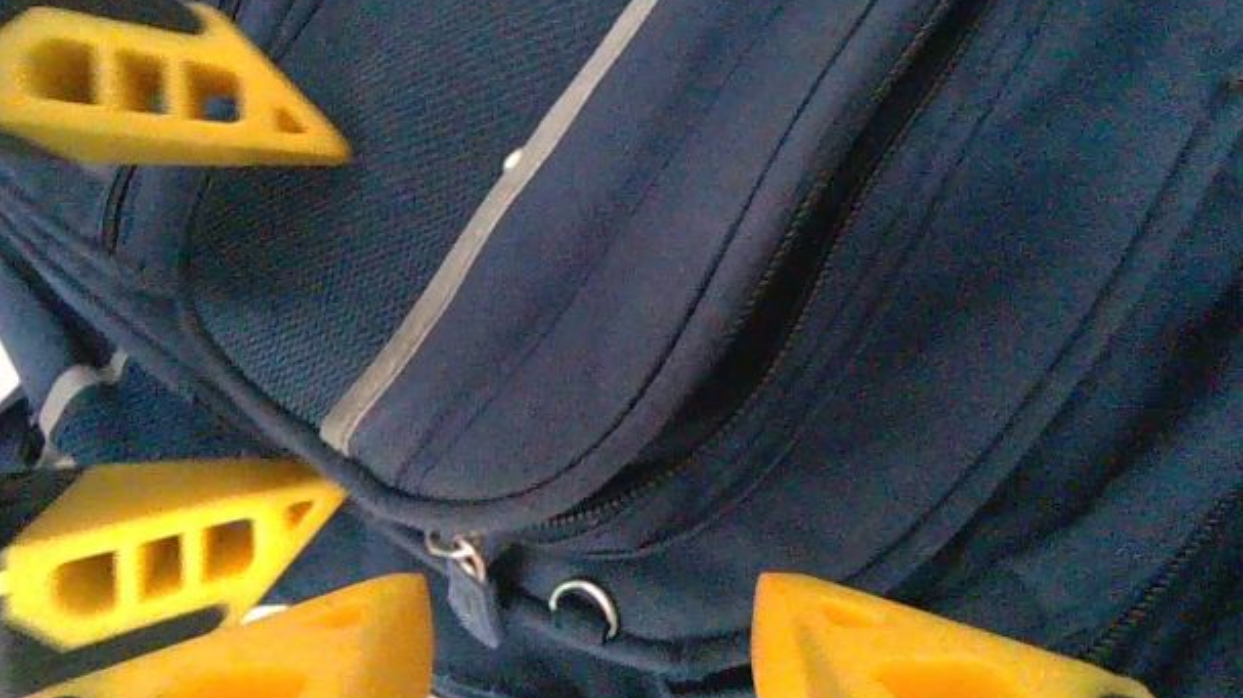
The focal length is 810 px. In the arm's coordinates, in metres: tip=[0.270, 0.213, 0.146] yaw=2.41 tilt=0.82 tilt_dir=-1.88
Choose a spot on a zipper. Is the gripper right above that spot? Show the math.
Zipper: pixel (773, 320)
Spot straight below the gripper: (708, 589)
Error right in the image ≈ 0.016 m
Error up in the image ≈ 0.042 m
Image right, in the arm's axes = (cos(yaw), sin(yaw)) = (cos(2.41), sin(2.41)) = (-0.744, 0.668)
Image up, in the arm's axes = (-sin(yaw), cos(yaw)) = (-0.668, -0.744)
Move = error right × image right + error up × image up = 0.016 × (-0.744, 0.668) + 0.042 × (-0.668, -0.744) = (-0.040, -0.021) m
Goal = tip + move = (0.270, 0.213) + (-0.040, -0.021) = (0.230, 0.192) m
Length of the move = √((-0.040)² + (-0.021)²) = 0.045 m
Lined up (within 0.02 m)? 0.045 ≥ 0.02, so no
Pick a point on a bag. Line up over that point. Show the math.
Bag: pixel (781, 224)
Spot straight below the gripper: (708, 589)
Error right in the image ≈ 0.021 m
Error up in the image ≈ 0.051 m
Image right, in the arm's axes = (cos(yaw), sin(yaw)) = (cos(2.41), sin(2.41)) = (-0.744, 0.668)
Image up, in the arm's axes = (-sin(yaw), cos(yaw)) = (-0.668, -0.744)
Move = error right × image right + error up × image up = 0.021 × (-0.744, 0.668) + 0.051 × (-0.668, -0.744) = (-0.050, -0.024) m
Goal = tip + move = (0.270, 0.213) + (-0.050, -0.024) = (0.220, 0.189) m
Length of the move = √((-0.050)² + (-0.024)²) = 0.055 m
Lined up already (within 0.02 m)? 0.055 ≥ 0.02, so no
